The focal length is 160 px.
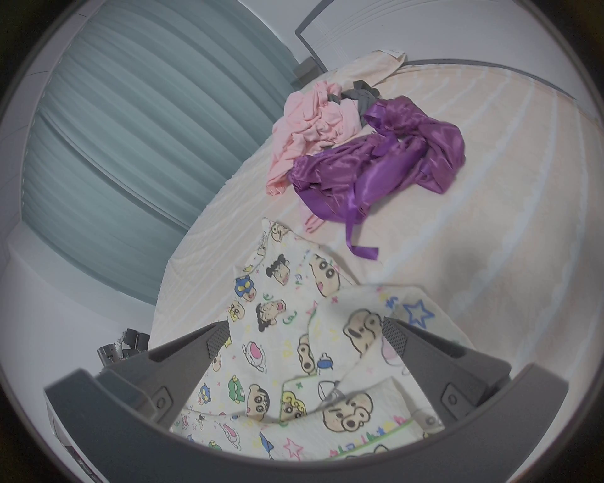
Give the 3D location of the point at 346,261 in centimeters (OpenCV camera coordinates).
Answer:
(5.6, 2.5, 20.1)

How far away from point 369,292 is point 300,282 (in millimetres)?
104

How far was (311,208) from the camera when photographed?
263mm

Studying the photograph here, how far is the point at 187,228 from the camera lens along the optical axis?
1.382 metres

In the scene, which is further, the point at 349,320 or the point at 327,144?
the point at 327,144

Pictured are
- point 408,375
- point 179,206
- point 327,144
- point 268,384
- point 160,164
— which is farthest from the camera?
point 179,206

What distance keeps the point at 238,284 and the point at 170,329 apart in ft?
1.627

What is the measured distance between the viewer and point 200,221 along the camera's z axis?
3.071ft

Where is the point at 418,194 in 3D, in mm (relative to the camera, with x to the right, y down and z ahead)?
(150, -61, 178)

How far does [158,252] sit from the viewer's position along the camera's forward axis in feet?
4.545

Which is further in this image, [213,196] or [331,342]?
[213,196]

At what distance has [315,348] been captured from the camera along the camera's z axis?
15.6cm

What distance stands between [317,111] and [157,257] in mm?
1992

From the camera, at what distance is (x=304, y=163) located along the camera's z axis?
0.292 meters

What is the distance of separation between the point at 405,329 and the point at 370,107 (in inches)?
15.95

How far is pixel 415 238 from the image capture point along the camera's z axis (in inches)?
6.27

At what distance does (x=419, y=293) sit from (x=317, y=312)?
105 millimetres

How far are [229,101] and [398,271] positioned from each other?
148.1cm

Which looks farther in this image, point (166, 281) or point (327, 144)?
point (166, 281)

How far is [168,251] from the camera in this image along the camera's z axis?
1.431 metres

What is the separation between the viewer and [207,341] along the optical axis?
0.065 meters

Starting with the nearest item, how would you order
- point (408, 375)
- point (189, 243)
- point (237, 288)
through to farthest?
point (408, 375) → point (237, 288) → point (189, 243)

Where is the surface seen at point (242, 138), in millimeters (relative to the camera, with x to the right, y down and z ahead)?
(-476, -832, 1128)
